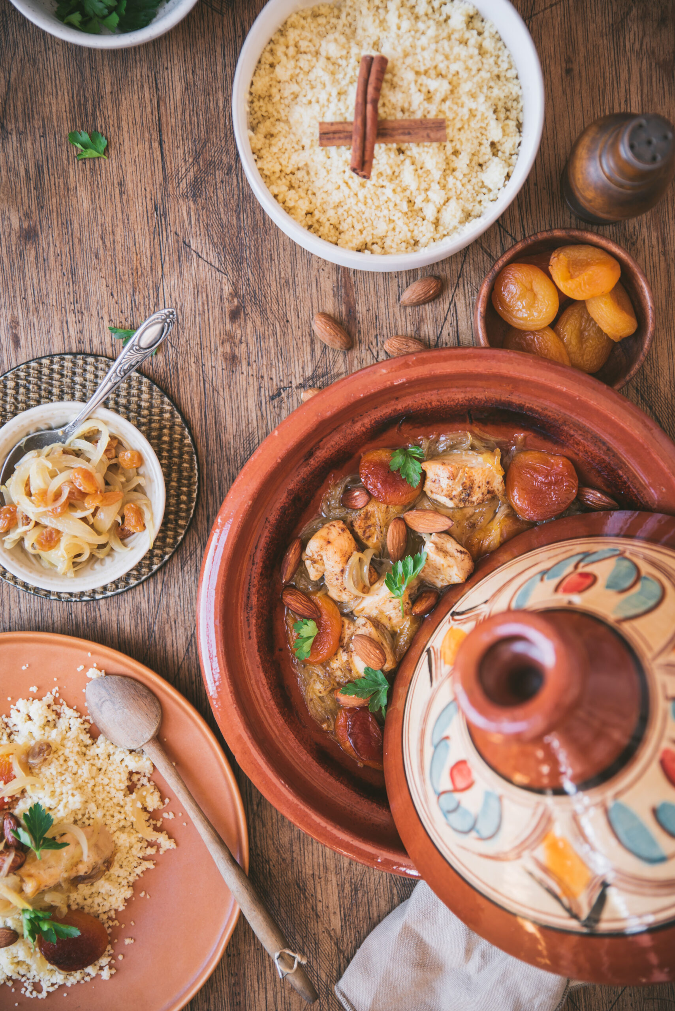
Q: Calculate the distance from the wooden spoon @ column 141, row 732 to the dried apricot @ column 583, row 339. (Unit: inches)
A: 12.8 inches
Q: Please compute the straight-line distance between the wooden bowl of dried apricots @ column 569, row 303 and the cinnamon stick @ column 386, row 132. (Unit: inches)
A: 5.2 inches
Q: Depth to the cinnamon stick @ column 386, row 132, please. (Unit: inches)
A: 15.1 inches
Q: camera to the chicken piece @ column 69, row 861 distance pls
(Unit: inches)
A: 16.0 inches
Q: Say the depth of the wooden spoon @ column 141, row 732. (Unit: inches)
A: 16.4 inches
